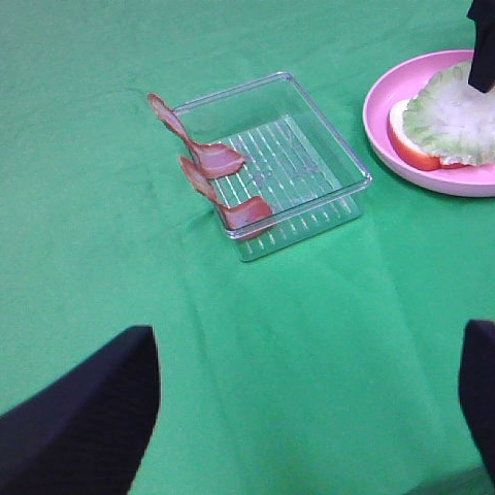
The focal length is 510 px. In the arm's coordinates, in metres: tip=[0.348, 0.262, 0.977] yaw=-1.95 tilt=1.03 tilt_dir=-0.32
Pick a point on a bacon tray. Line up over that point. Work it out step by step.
Bacon tray: at (310, 156)
Going straight down, the gripper lands: below the image
Offset right in the image ~ -0.012 m
Offset up in the image ~ 0.331 m
Image right, in the arm's axes = (cos(yaw), sin(yaw)) = (cos(-1.95), sin(-1.95)) = (-0.370, -0.929)
Image up, in the arm's axes = (-sin(yaw), cos(yaw)) = (0.929, -0.370)
Move = offset right * image right + offset up * image up = -0.012 * (-0.370, -0.929) + 0.331 * (0.929, -0.370) = (0.312, -0.111) m
Target = tip + move = (0.348, 0.262) + (0.312, -0.111) = (0.660, 0.151) m
Length of the move = sqrt(0.312**2 + (-0.111)**2) = 0.331 m
Lined up before moving (within 0.02 m)? 0.331 >= 0.02, so no
